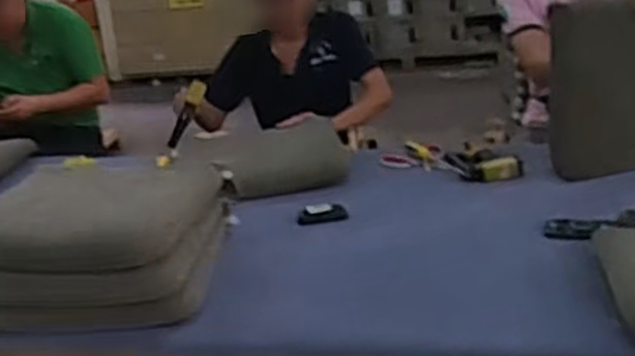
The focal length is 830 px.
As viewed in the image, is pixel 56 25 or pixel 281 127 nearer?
pixel 281 127

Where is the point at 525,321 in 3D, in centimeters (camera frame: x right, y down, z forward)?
(35.1, 24.5, 145.0)

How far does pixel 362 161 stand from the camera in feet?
7.166

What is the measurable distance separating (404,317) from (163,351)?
0.445 metres

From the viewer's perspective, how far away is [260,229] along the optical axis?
1.829 metres

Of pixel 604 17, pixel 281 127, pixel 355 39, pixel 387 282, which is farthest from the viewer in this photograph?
pixel 355 39

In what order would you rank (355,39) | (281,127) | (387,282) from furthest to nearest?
(355,39) → (281,127) → (387,282)

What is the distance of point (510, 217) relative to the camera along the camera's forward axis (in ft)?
5.910

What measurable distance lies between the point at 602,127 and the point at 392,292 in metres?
0.703

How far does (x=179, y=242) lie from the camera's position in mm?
1460

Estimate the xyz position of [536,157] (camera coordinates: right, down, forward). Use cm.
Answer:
(50.8, -4.8, 200.8)

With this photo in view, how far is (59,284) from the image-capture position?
1485 mm

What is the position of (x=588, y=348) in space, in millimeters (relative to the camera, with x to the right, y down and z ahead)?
(425, 270, 1357)

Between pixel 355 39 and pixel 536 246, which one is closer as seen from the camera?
pixel 536 246

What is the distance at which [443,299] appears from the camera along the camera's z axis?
1544 millimetres

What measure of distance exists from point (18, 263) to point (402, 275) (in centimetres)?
72.8

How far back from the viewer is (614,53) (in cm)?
188.4

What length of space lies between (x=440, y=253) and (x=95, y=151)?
135.3 cm

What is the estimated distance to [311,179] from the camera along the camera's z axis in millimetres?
2018

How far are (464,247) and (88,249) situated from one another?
0.740 meters

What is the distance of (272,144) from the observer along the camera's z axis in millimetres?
2164

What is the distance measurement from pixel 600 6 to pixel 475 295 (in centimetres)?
71.9

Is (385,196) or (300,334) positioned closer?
(300,334)
